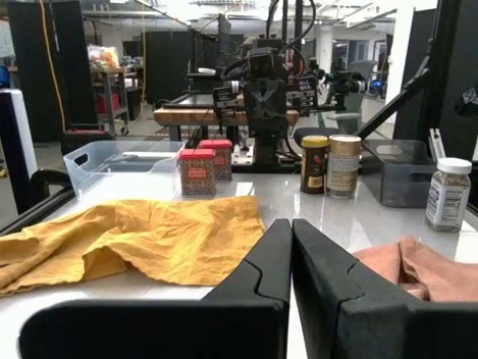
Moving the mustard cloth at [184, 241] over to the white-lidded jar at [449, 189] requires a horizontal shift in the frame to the right.
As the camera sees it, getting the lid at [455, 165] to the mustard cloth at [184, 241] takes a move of 15.0 inches to the left, 4.1 inches down and 0.5 inches back.
